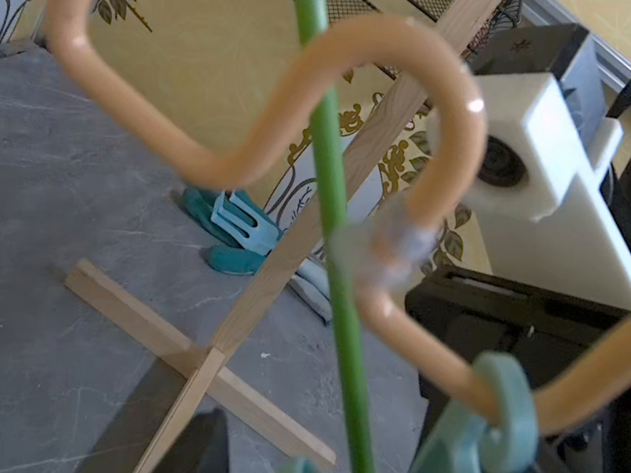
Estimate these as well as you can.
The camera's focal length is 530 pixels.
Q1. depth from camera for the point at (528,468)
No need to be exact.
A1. 0.08 m.

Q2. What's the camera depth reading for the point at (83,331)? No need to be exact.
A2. 0.45 m.

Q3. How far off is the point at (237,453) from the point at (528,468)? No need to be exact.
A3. 0.41 m.

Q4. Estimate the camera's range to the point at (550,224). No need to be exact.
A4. 0.14 m.

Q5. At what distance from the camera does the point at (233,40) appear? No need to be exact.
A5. 0.67 m.

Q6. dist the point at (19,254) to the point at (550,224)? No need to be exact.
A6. 0.44 m.

